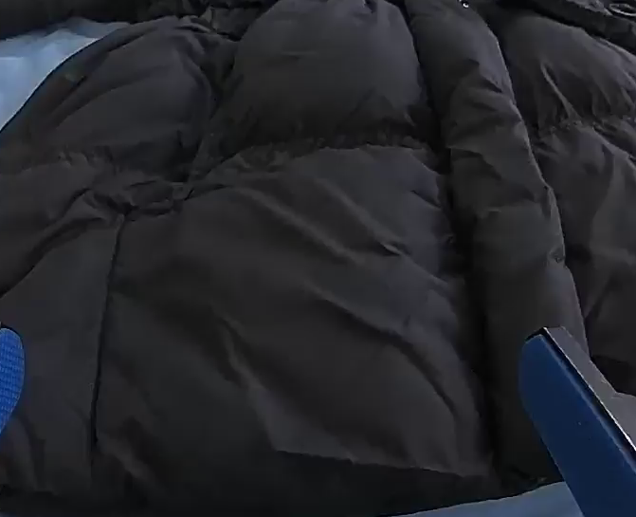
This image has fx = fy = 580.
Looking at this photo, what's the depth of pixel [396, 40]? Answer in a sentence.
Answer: Pixel [396, 40] lies at roughly 13in from the camera.
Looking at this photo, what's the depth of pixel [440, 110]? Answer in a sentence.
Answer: Pixel [440, 110] lies at roughly 12in from the camera.
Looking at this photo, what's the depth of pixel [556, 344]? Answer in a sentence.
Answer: Pixel [556, 344] lies at roughly 4in from the camera.
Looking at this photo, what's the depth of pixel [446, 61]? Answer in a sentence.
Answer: Pixel [446, 61] lies at roughly 12in from the camera.
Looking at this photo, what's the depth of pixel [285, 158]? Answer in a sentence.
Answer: Pixel [285, 158] lies at roughly 12in from the camera.
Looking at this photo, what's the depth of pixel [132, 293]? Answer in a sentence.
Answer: Pixel [132, 293] lies at roughly 10in from the camera.
